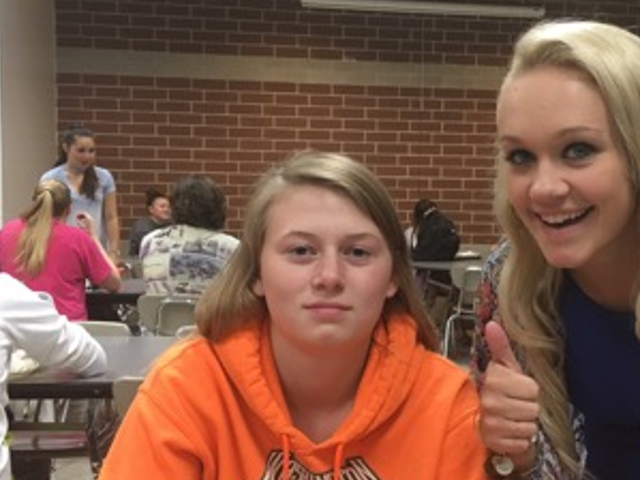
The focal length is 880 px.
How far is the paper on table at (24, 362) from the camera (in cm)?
264.5
